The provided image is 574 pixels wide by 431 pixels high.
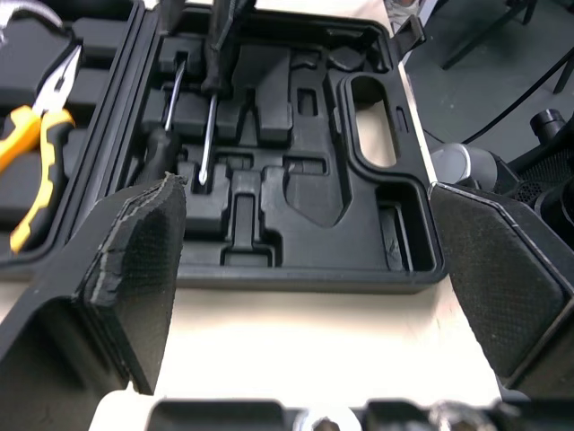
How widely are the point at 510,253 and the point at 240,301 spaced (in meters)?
0.152

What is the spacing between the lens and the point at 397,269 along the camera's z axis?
21.4cm

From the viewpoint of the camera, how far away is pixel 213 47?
23.9 centimetres

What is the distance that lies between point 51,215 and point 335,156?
0.176 meters

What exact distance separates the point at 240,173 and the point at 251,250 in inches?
2.22

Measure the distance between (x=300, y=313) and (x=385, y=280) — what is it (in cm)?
4.9

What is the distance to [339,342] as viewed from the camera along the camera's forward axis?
0.610 ft

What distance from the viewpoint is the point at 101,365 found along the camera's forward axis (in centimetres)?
6.0

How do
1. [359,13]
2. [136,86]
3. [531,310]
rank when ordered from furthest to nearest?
[359,13] → [136,86] → [531,310]

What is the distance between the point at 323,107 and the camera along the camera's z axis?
0.898 ft

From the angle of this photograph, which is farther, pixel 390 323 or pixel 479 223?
pixel 390 323

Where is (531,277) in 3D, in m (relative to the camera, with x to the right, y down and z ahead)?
(0.044, 0.011, 0.062)

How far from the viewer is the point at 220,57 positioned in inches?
9.56

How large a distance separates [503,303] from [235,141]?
0.202 m

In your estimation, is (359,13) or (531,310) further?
(359,13)

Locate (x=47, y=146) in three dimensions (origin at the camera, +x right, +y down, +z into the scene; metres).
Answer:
(-0.142, -0.040, 0.206)

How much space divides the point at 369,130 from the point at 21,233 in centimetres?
23.3

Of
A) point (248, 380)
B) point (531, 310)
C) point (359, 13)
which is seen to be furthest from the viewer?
point (359, 13)

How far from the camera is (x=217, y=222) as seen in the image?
0.663 ft

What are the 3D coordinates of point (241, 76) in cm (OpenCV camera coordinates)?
(-3.5, -10.4, 26.6)

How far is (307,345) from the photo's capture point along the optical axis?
0.604 feet

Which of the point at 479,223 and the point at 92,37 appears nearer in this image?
the point at 479,223

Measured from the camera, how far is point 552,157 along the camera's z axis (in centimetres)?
52.3
